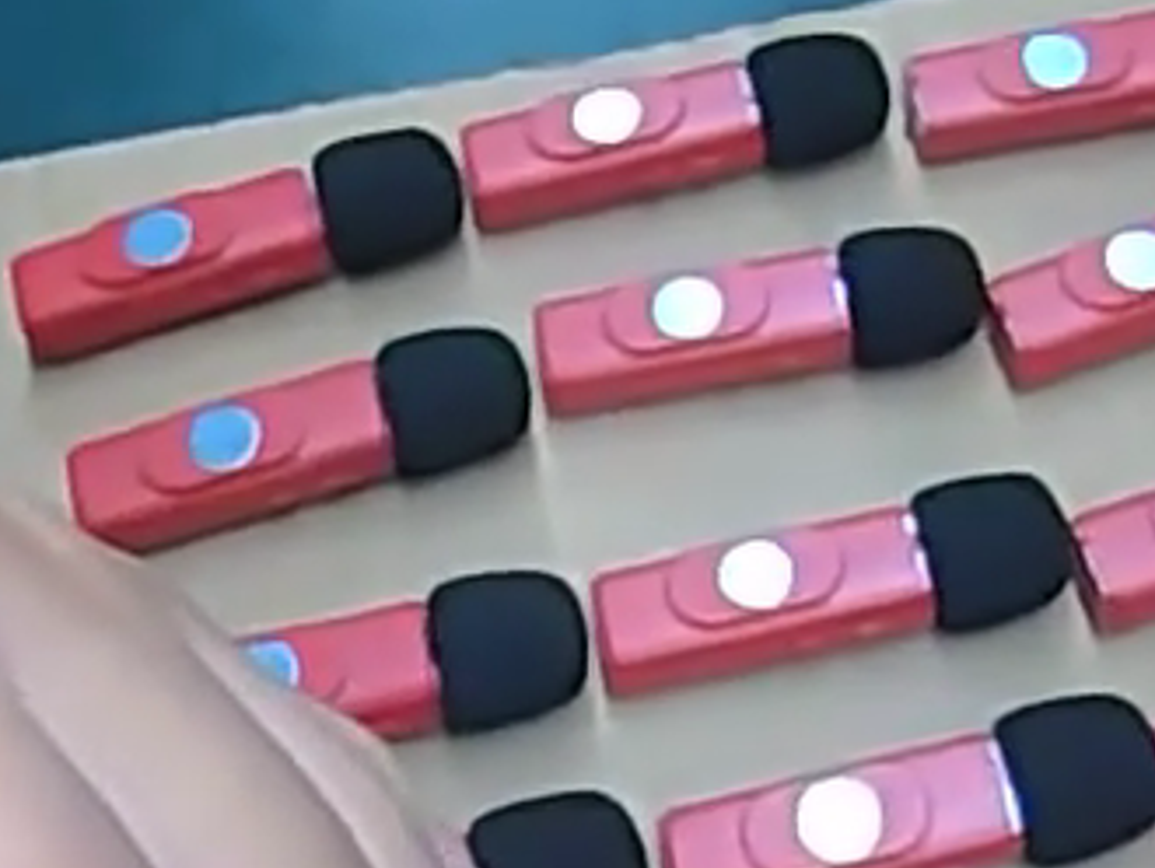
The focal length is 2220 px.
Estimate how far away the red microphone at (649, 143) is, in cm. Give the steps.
Edges: (465, 170), (889, 84)
True size across the line of sight ≈ 6.7 cm
Apparent size = √((889 - 465)² + (170 - 84)²) = 433 px
Distance from the camera = focal length × true size / apparent size = 2220 × 6.7 / 433 = 34.4 cm
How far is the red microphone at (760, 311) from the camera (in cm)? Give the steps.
Edges: (536, 357), (985, 283)
True size across the line of sight ≈ 6.7 cm
Apparent size = √((985 - 536)² + (357 - 283)²) = 455 px
Distance from the camera = focal length × true size / apparent size = 2220 × 6.7 / 455 = 32.7 cm
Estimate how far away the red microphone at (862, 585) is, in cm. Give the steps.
Edges: (596, 651), (1068, 530)
True size across the line of sight ≈ 6.6 cm
Apparent size = √((1068 - 596)² + (651 - 530)²) = 487 px
Distance from the camera = focal length × true size / apparent size = 2220 × 6.6 / 487 = 30.1 cm
